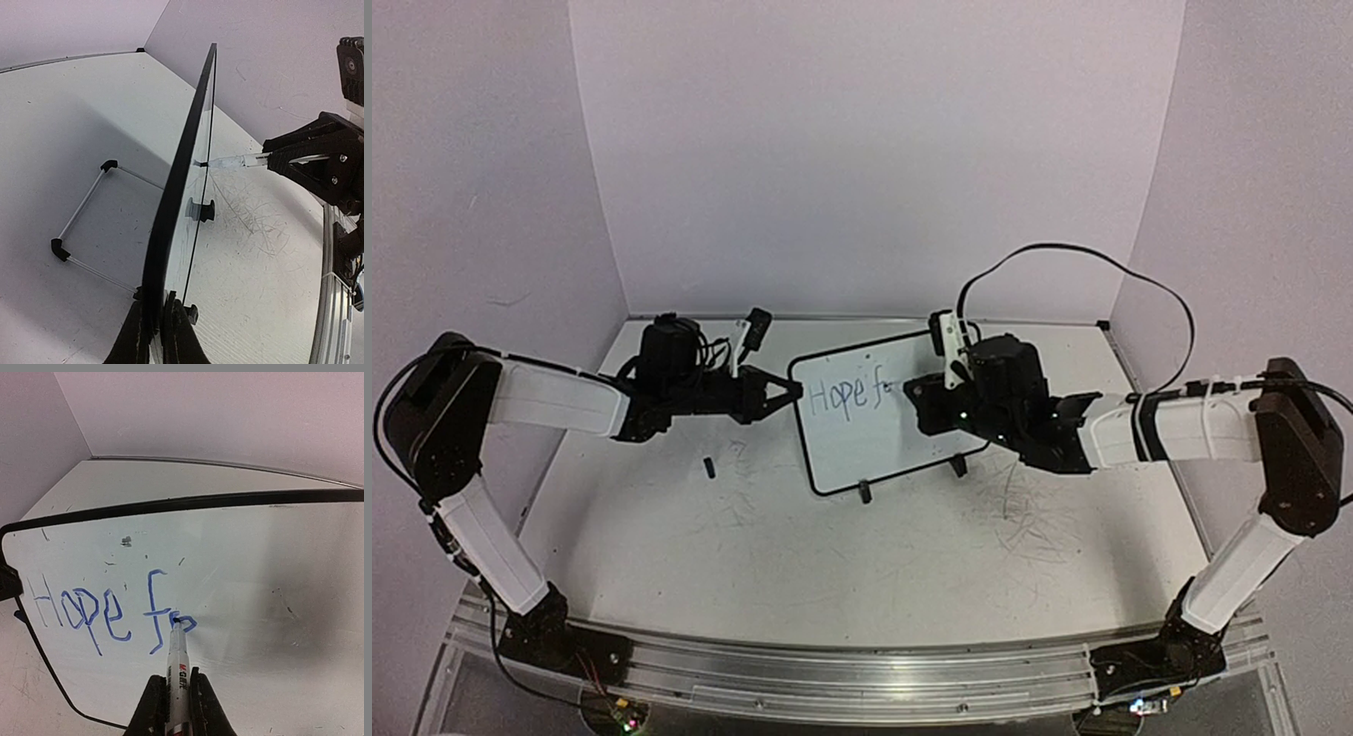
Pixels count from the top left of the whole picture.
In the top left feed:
please estimate depth for the point at (x=363, y=125)
Roughly is fine.

185mm

Depth to the point at (x=190, y=77), please. Roughly is fine.

745mm

Give me the range from the camera to the point at (x=21, y=126). Roughly is fine.

313mm

between the point at (x=47, y=216) and the point at (x=314, y=227) which is further from camera

the point at (x=314, y=227)

Between the point at (x=190, y=77) and the point at (x=202, y=244), what's the distance? Roughly is fine.

563mm

What is the distance between the camera and the point at (x=202, y=244)? Roughly is fine.

356mm

